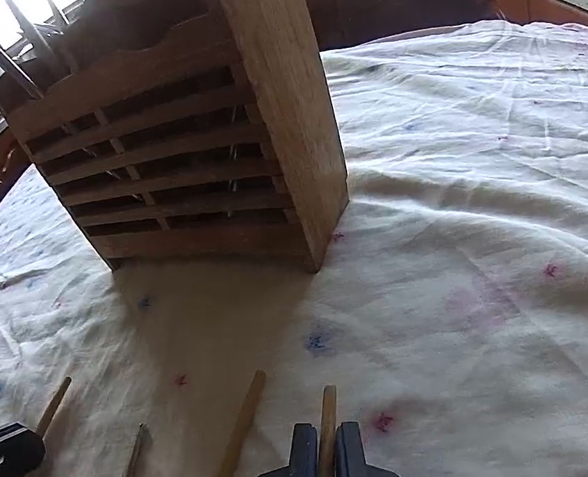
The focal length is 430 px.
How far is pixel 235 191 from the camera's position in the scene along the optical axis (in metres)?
0.165

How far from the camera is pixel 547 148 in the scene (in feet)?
0.655

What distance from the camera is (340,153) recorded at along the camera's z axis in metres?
0.200

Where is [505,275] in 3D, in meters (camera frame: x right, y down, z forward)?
(0.078, 0.011, 0.144)

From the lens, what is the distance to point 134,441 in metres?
0.135

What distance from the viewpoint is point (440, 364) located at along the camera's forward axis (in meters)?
0.126

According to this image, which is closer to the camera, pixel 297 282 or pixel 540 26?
pixel 297 282

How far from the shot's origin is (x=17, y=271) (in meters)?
0.283

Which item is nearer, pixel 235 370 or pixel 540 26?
pixel 235 370

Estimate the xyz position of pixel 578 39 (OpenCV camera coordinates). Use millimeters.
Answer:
(278, -222, 332)

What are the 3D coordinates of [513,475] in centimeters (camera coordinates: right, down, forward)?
(6.0, 6.2, 9.1)

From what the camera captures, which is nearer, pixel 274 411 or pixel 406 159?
pixel 274 411

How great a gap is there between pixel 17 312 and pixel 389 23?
107.0cm

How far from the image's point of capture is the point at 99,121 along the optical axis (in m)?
0.158

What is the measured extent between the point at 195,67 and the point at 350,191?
108 mm

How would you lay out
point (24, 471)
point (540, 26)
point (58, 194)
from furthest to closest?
point (540, 26), point (58, 194), point (24, 471)

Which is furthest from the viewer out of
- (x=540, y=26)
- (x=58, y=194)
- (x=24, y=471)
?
(x=540, y=26)

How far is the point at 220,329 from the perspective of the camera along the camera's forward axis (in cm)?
16.8

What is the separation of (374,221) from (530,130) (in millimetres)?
119

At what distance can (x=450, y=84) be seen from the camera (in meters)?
0.288

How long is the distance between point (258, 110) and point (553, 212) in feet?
0.420

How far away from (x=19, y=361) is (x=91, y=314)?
5.5cm

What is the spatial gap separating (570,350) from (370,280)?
7.9 centimetres
